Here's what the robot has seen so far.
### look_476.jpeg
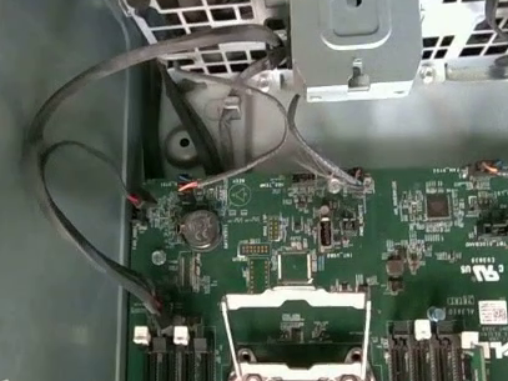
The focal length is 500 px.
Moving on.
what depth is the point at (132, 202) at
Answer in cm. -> 25
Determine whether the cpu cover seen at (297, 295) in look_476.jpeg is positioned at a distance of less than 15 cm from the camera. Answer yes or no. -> no
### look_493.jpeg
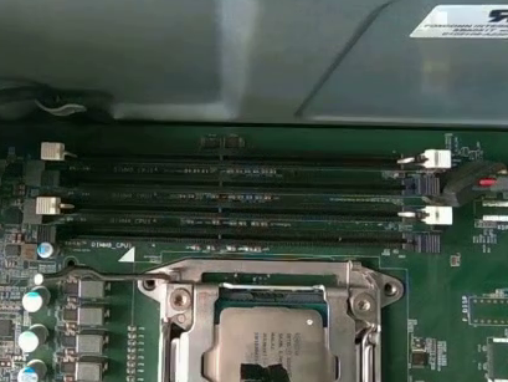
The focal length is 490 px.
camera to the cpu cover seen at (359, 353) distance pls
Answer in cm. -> 19
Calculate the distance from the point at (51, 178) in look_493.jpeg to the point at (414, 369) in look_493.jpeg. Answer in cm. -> 16
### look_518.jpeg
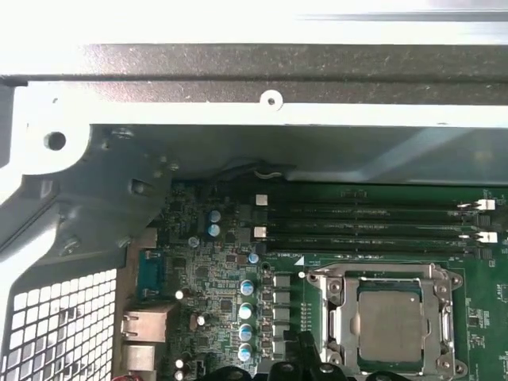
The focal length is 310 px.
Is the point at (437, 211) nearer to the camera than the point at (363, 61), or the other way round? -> point at (363, 61)
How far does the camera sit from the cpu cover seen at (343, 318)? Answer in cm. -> 20
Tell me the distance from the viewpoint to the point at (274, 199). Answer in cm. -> 22
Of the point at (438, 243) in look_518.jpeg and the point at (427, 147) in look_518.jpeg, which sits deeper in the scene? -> point at (438, 243) in look_518.jpeg
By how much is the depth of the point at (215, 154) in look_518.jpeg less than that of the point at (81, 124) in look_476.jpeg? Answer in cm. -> 6
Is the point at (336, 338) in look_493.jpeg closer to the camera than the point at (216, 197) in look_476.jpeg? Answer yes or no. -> yes
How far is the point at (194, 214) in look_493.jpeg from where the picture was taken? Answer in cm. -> 19
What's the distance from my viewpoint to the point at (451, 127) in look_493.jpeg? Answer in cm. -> 20
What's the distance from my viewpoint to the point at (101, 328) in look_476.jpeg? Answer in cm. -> 23
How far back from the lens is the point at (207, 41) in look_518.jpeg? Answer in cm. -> 7
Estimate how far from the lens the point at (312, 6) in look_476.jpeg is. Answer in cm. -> 20
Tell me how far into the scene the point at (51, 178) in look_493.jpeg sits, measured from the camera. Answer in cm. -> 17
